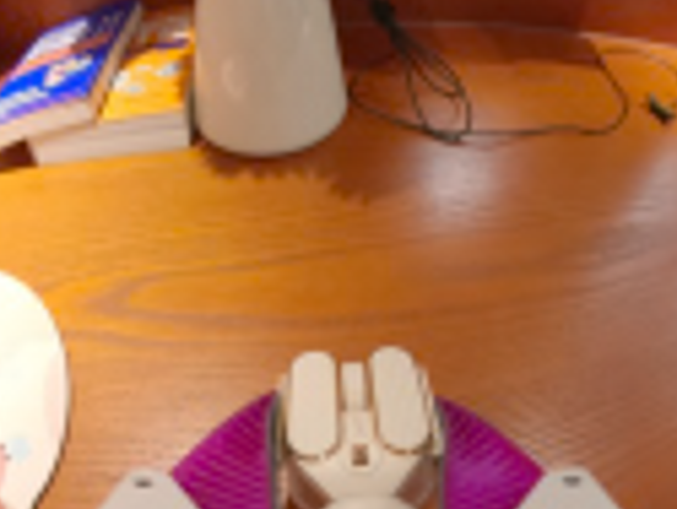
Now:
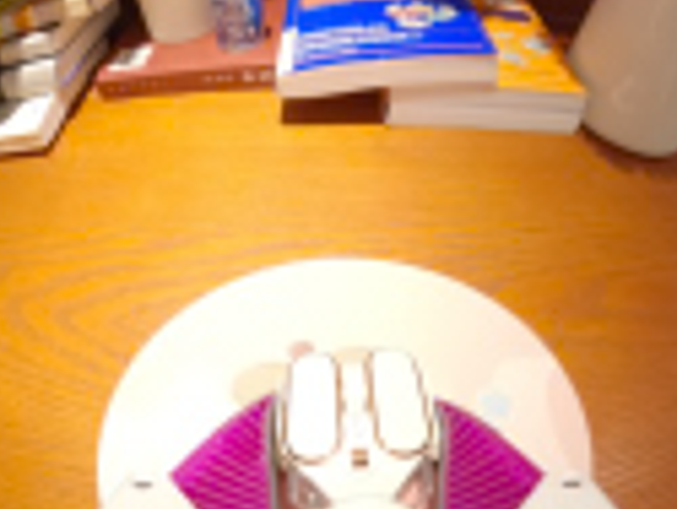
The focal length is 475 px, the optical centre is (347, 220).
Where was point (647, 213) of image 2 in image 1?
[227, 216]
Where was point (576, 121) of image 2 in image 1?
[187, 135]
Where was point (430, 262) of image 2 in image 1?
[19, 271]
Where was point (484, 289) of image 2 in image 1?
[40, 294]
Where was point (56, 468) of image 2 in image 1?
out of view
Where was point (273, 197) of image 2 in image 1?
out of view
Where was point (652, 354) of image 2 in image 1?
[159, 352]
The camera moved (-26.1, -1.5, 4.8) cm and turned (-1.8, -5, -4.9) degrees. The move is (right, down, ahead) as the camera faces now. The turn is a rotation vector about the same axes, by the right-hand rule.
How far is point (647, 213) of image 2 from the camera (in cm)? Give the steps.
Same point in image 1: (227, 216)
Lens distortion: too large to triangulate
Depth ≈ 28.1 cm
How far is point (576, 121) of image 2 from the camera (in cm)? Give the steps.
Same point in image 1: (187, 135)
Lens distortion: too large to triangulate
Depth ≈ 32.0 cm
